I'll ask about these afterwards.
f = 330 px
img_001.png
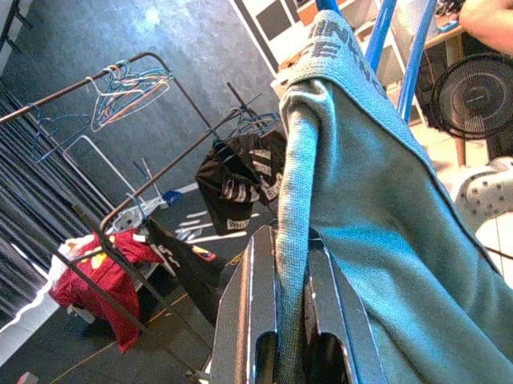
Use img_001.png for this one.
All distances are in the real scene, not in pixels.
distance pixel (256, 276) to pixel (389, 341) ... 2 in
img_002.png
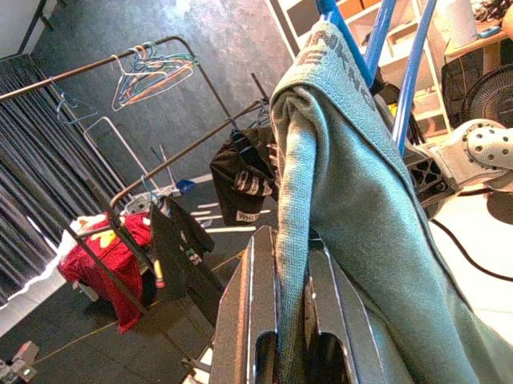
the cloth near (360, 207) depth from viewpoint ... 4 in
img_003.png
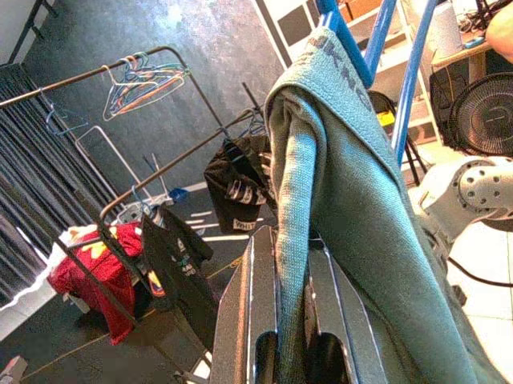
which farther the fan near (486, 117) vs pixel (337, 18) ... the fan near (486, 117)
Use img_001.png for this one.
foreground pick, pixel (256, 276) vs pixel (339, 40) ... pixel (256, 276)
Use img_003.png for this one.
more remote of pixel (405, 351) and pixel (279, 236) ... pixel (405, 351)
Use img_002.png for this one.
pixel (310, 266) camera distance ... 3 in
